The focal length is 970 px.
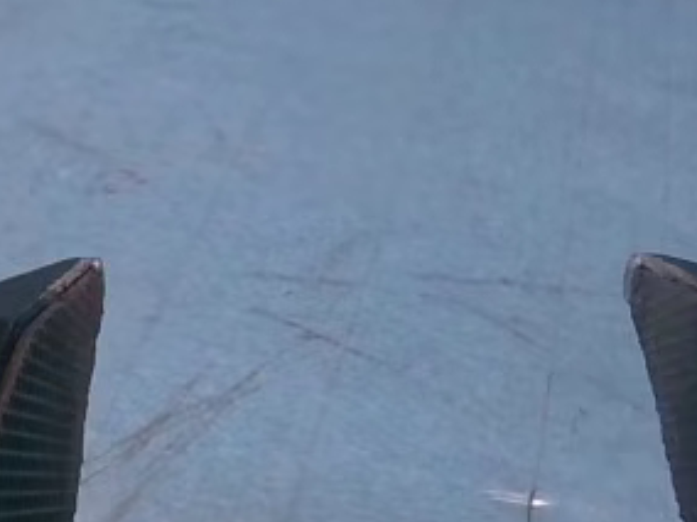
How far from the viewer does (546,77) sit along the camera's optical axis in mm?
256

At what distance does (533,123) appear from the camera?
243 millimetres

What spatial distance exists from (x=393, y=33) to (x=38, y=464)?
0.661 ft

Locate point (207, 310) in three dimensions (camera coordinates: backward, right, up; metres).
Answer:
(-0.192, -0.028, -0.010)

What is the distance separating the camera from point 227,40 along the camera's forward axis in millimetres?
252

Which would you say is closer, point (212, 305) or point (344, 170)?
point (212, 305)

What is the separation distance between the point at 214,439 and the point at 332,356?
0.029m

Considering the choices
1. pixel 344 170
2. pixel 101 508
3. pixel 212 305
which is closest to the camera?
pixel 101 508

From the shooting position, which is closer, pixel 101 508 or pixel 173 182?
pixel 101 508

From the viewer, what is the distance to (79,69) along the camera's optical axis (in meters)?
0.237

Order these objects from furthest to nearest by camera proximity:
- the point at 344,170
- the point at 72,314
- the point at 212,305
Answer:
the point at 344,170 > the point at 212,305 > the point at 72,314

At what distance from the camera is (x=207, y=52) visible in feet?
0.812

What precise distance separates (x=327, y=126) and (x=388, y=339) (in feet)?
0.212

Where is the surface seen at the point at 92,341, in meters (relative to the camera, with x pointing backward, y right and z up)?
(-0.100, -0.027, -0.008)

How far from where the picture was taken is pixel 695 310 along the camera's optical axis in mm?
96

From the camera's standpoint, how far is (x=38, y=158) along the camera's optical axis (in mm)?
215

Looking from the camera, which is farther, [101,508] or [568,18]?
[568,18]

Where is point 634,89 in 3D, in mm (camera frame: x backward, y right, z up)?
(-256, 74, 45)

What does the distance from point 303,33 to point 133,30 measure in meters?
0.046

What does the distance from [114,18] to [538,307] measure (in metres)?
0.136

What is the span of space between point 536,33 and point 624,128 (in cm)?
4.2

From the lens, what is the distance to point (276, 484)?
16.9 centimetres

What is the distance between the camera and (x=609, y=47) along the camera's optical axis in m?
0.268
